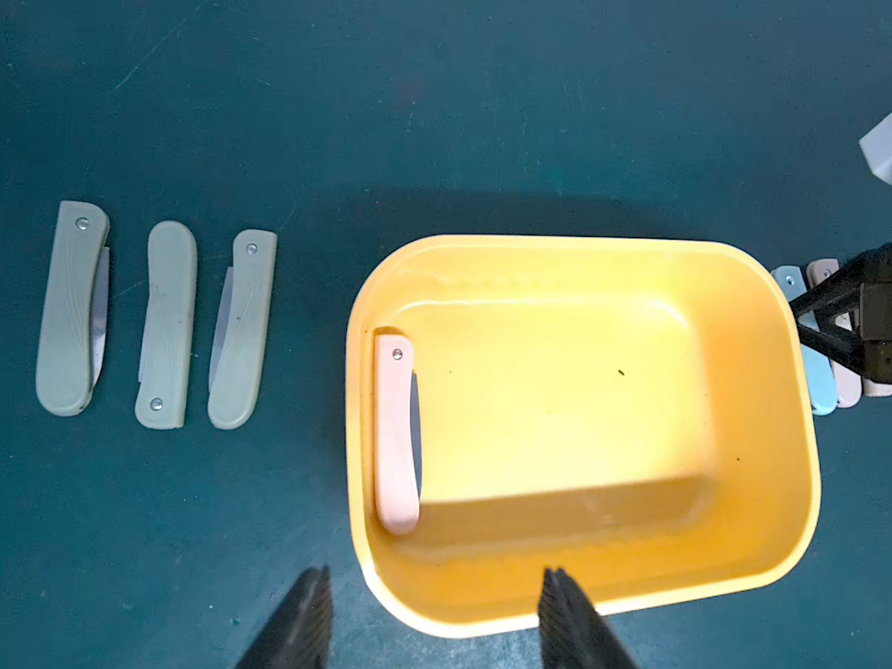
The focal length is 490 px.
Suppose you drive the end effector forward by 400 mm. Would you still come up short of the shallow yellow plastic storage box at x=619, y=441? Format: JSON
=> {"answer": false}
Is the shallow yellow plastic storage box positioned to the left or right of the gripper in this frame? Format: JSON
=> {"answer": "right"}
